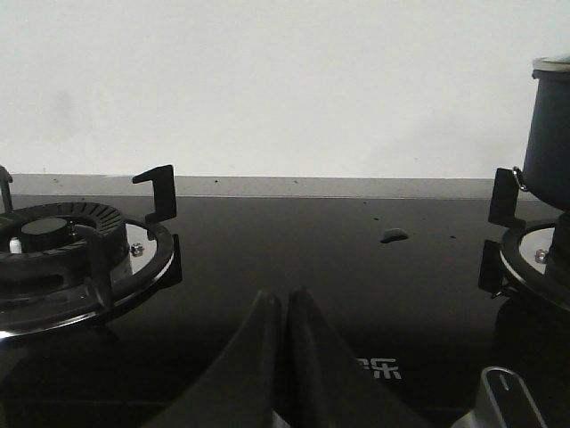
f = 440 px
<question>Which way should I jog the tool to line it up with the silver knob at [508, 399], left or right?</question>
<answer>Right, as far as I can tell.</answer>
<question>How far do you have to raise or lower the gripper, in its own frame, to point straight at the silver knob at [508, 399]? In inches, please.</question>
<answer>Just 2.0 inches down.</answer>
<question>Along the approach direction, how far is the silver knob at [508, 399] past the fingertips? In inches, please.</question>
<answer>0.9 inches ahead.</answer>
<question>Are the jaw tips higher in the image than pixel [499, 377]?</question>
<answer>Yes.</answer>
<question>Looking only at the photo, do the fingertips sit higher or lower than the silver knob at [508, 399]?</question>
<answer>In the photo, the fingertips appear higher than the silver knob at [508, 399].</answer>
